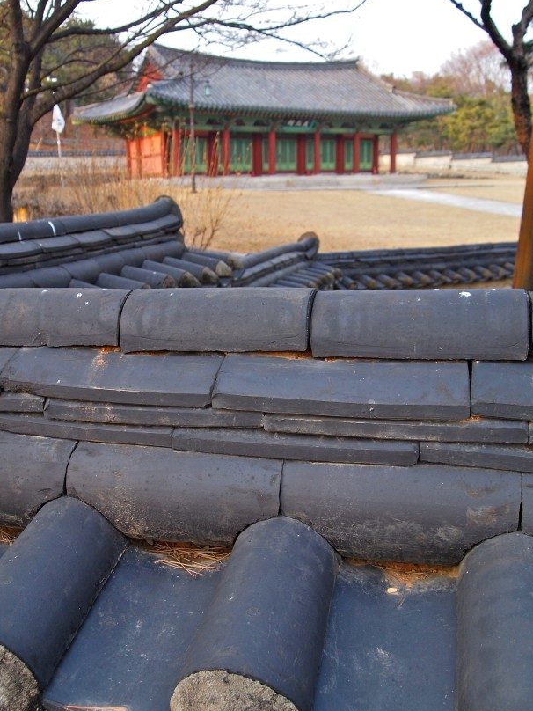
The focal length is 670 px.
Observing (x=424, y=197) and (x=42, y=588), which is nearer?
(x=42, y=588)

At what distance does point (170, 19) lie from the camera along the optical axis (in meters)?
6.96

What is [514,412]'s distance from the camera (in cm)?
122

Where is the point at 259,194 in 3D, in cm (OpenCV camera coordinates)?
(-24, -571, 2407)

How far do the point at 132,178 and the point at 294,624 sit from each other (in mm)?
10030

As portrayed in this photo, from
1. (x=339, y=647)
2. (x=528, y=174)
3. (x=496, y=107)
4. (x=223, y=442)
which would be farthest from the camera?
(x=496, y=107)

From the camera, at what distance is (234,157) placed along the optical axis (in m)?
27.9

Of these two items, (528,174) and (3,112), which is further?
(3,112)

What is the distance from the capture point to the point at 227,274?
17.3ft

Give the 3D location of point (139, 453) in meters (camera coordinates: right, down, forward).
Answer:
(-0.27, 0.21, 1.42)

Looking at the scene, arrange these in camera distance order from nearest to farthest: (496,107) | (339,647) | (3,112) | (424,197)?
(339,647)
(3,112)
(424,197)
(496,107)

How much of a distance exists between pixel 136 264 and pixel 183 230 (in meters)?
5.60

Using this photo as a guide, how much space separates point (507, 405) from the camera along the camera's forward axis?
1222mm

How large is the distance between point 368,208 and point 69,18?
13.5 metres

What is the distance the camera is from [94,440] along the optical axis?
4.79ft

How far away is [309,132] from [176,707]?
100 ft

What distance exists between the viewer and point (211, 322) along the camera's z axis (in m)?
1.45

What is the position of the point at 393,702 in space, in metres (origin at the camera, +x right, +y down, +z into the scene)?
(0.20, 0.54, 1.05)

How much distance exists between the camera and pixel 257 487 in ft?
4.37

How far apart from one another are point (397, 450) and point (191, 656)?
53cm

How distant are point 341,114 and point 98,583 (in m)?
29.7

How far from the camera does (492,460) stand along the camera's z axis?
1.24 metres

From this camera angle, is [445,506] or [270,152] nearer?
[445,506]
